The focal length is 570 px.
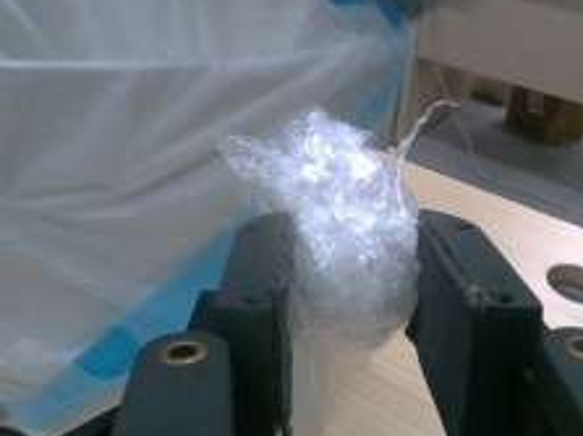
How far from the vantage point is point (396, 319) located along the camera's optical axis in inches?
3.81

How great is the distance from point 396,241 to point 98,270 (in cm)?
13.7

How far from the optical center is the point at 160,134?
0.175 metres

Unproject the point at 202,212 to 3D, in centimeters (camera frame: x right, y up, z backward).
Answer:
(-3.0, 0.2, -19.3)

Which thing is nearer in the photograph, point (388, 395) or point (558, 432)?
point (558, 432)

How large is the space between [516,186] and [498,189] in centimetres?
6.0

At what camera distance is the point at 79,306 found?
212 millimetres

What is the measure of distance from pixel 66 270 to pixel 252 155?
0.112 metres

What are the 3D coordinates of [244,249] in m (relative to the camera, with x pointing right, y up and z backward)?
(-0.007, -0.005, -0.089)

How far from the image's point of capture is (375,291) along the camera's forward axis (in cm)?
9.5

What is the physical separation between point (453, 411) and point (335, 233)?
1.33 inches

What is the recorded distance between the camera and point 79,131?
6.80 inches

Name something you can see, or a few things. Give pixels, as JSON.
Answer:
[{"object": "crumpled clear plastic wad", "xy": [338, 228]}]

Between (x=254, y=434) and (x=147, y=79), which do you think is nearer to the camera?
(x=254, y=434)

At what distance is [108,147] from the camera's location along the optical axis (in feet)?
0.579

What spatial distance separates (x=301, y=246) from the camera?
97 millimetres

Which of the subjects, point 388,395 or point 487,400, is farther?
point 388,395

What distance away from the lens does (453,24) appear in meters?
1.563
